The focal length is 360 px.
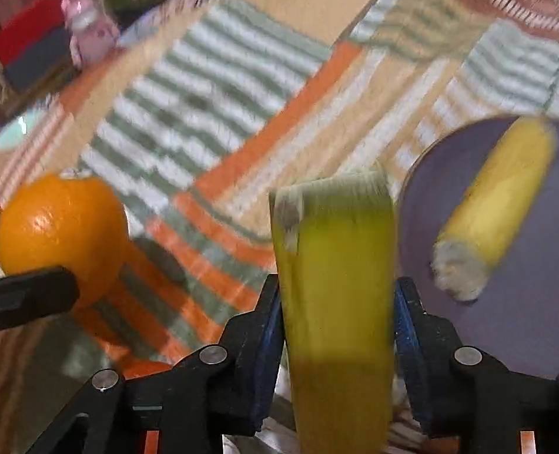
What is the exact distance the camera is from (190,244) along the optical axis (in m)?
0.221

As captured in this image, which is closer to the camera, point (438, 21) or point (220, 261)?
point (220, 261)

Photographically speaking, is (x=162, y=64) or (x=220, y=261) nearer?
(x=220, y=261)

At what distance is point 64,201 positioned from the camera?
0.405ft

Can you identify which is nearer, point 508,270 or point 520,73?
point 508,270

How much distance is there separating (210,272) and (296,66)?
7.44 inches

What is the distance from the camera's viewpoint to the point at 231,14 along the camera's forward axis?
297 mm

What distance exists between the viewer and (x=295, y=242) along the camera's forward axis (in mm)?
96

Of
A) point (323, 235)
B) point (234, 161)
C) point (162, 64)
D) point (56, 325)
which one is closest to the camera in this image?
point (323, 235)

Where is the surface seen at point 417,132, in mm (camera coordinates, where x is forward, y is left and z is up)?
(212, -86, 60)

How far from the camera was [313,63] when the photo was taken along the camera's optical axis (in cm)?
28.9

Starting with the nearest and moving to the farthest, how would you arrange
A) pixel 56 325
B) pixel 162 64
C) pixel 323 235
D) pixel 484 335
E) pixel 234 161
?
1. pixel 323 235
2. pixel 484 335
3. pixel 56 325
4. pixel 234 161
5. pixel 162 64

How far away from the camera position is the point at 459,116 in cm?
22.2

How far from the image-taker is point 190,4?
0.766m

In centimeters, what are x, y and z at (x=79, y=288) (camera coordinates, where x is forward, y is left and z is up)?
(12.5, 7.9, -2.5)

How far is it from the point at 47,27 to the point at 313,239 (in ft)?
3.177

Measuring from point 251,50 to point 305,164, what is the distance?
13.2cm

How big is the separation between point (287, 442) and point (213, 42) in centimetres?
30.4

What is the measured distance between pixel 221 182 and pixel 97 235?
122mm

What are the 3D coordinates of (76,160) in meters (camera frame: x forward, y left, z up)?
(0.271, 0.175, 0.052)

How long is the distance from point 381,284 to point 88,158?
0.869 feet

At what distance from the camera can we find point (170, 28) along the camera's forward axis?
0.958ft

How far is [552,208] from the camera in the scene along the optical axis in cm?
16.9
